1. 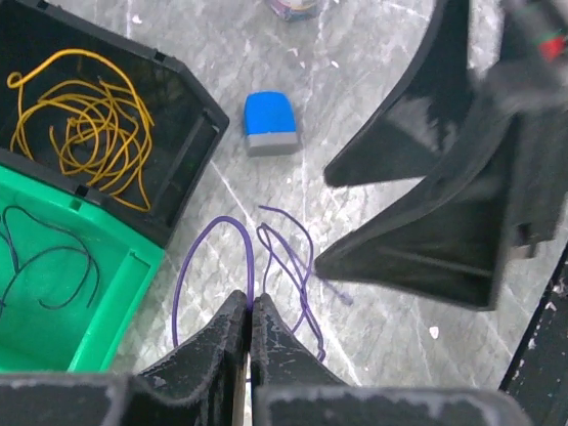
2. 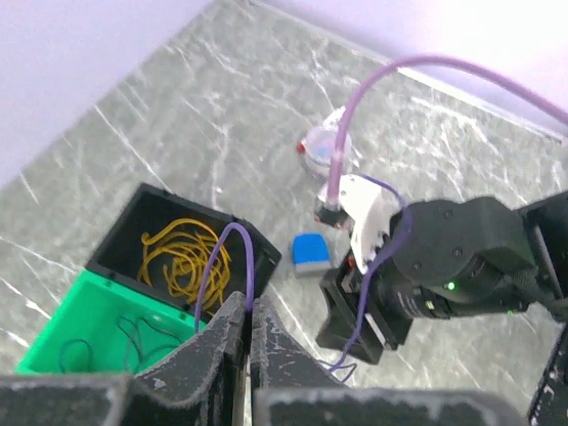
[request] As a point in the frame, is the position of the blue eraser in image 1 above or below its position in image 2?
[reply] above
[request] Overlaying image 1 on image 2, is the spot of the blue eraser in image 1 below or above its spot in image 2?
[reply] above
